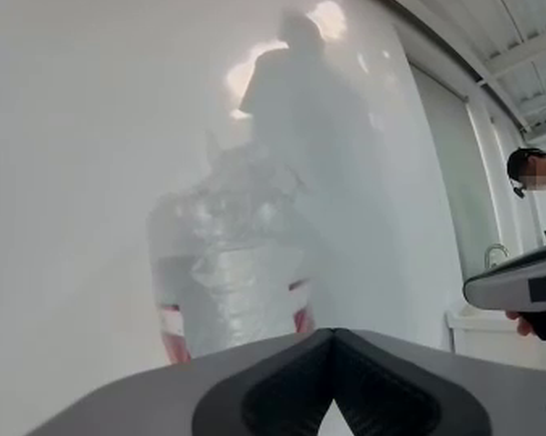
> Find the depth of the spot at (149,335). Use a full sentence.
From the viewpoint of this photo, the spot at (149,335) is 459 mm away.
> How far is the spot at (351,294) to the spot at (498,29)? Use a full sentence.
As the crow flies, the spot at (351,294) to the spot at (498,29) is 2810 mm.
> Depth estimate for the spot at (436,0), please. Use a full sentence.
Relative to the camera, the spot at (436,0) sits at a depth of 1230 mm.
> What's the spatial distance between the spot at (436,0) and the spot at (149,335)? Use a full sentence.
The direct distance between the spot at (436,0) and the spot at (149,335) works out to 2544 mm.
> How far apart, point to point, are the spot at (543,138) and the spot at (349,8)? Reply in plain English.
Straight-line distance, the spot at (543,138) to the spot at (349,8): 4984 mm.
